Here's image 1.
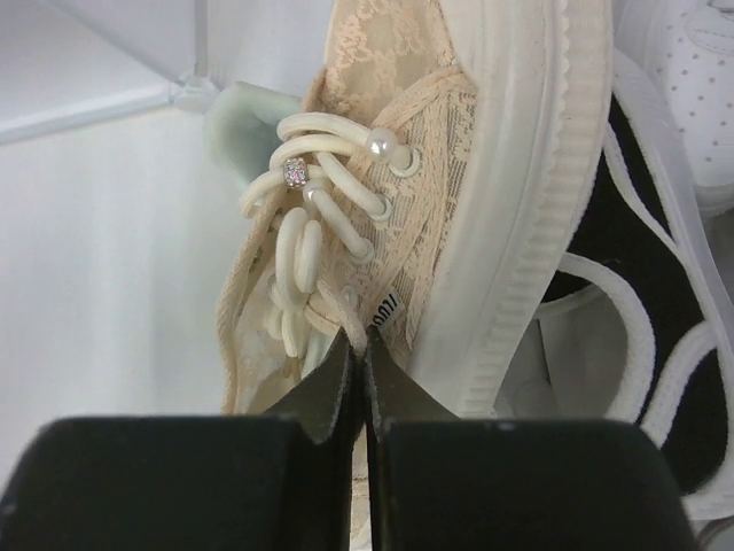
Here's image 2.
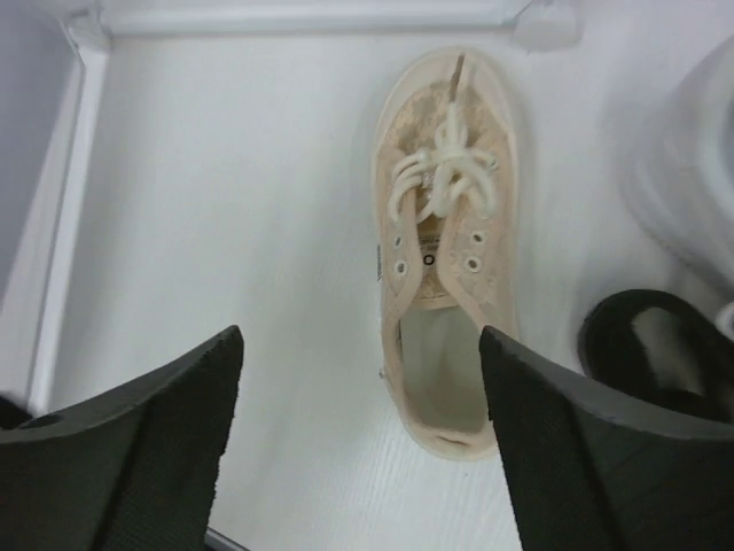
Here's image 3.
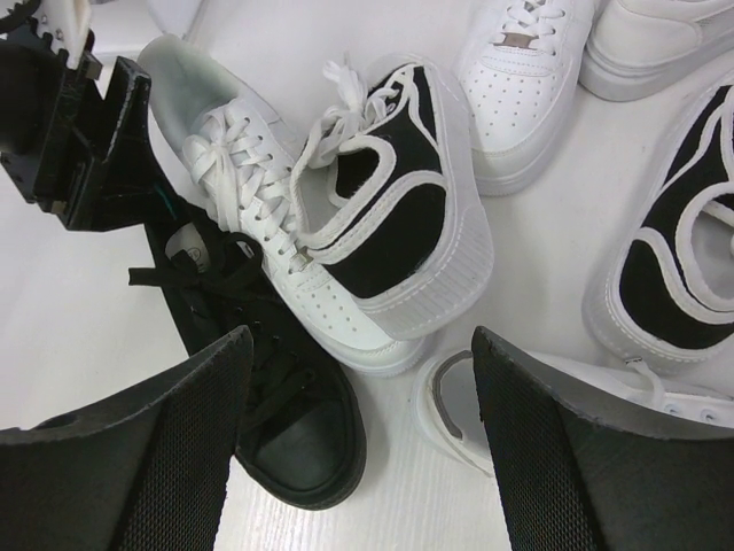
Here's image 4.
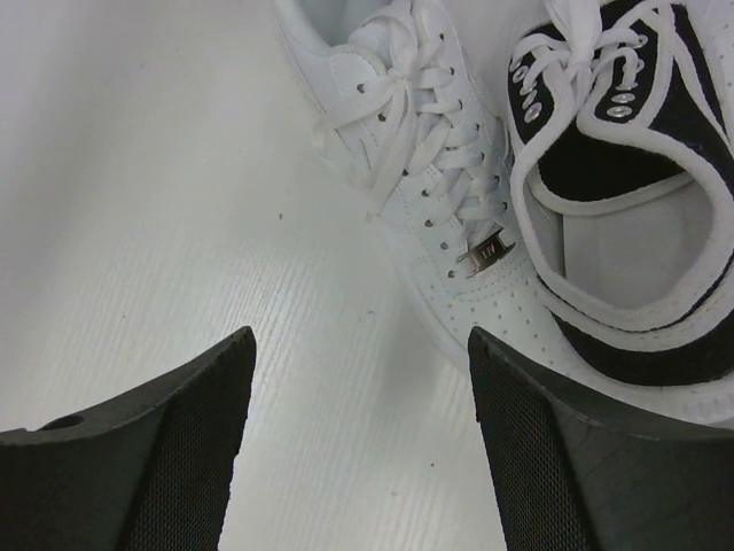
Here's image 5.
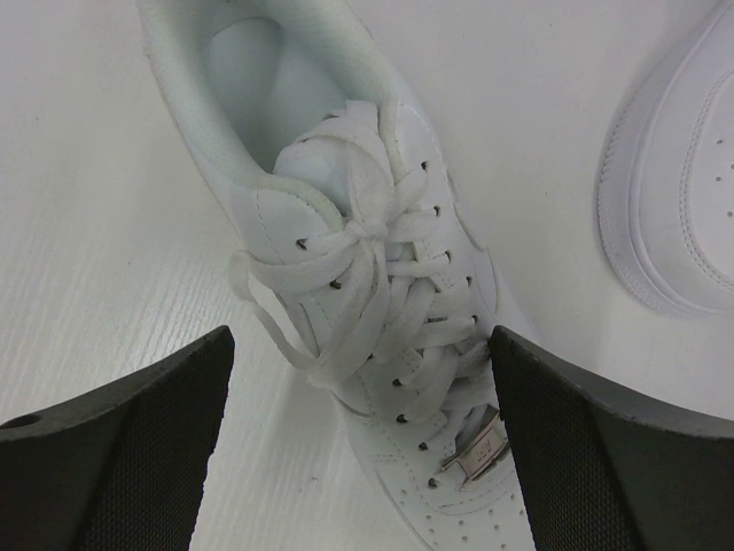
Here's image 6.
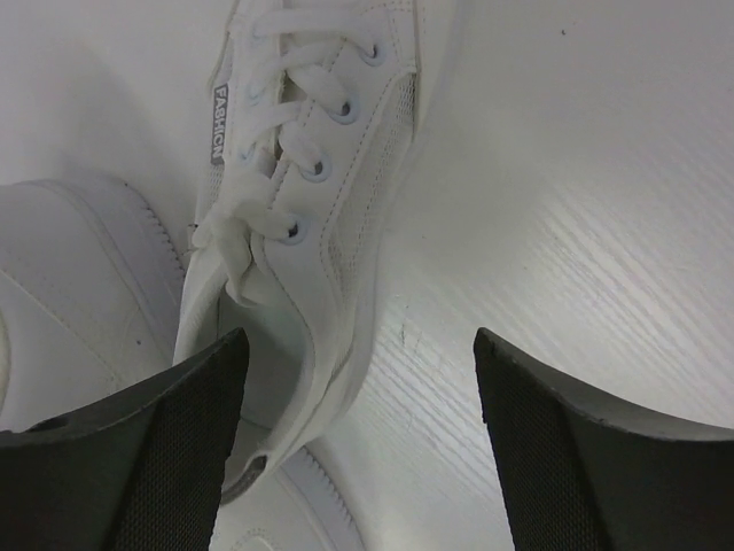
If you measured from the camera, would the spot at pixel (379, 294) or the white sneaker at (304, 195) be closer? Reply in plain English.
The white sneaker at (304, 195) is closest.
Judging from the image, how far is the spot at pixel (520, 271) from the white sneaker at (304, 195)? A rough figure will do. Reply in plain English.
Looks like 11 centimetres.
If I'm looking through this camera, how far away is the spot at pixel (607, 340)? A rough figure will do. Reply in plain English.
Its depth is about 19 centimetres.
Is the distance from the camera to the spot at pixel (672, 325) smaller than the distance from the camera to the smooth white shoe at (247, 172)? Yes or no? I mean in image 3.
Yes
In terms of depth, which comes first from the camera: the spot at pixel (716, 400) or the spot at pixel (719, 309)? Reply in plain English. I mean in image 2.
The spot at pixel (716, 400).
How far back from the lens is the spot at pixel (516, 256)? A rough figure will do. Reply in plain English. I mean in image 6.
Estimated at 19 centimetres.
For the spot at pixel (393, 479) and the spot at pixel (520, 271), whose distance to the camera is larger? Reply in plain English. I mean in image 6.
The spot at pixel (393, 479) is the more distant one.
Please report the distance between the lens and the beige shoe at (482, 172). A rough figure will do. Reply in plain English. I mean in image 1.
It's about 12 centimetres away.
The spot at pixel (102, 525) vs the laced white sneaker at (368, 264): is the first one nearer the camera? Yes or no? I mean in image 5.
Yes
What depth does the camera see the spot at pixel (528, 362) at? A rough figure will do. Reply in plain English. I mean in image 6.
The camera is 11 centimetres from the spot at pixel (528, 362).
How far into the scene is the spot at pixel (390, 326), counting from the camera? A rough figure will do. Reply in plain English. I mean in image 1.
14 centimetres from the camera.
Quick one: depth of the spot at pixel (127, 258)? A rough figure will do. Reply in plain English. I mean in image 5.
The camera is 21 centimetres from the spot at pixel (127, 258).
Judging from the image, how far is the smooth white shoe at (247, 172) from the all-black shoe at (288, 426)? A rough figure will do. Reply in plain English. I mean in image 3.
That's roughly 16 centimetres.
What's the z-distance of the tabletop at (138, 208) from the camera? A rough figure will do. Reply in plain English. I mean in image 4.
Its depth is about 29 centimetres.
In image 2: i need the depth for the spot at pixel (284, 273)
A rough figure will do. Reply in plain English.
It's 34 centimetres away.
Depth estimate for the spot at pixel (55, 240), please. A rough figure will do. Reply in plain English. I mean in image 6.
Looks like 17 centimetres.
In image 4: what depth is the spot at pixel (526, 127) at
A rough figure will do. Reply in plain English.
Maybe 18 centimetres.
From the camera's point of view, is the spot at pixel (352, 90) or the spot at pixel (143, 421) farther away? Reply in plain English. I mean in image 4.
The spot at pixel (352, 90) is the farther one.
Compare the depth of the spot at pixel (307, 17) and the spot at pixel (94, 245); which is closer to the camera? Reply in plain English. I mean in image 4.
The spot at pixel (307, 17) is nearer the lens.
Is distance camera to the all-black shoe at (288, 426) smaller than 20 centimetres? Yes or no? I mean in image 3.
No
